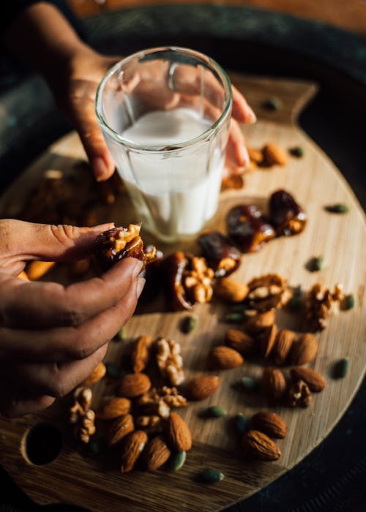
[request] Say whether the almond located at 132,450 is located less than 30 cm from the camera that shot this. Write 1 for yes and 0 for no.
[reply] 0
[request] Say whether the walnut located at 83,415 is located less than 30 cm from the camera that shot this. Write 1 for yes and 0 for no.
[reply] 0
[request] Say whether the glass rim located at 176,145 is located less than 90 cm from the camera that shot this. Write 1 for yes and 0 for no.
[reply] 1
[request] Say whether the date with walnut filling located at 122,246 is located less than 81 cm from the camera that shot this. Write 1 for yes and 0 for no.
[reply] 1
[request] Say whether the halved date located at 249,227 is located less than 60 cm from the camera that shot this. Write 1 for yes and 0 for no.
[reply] 1
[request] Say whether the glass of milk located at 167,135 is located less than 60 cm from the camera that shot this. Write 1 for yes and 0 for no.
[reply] 1
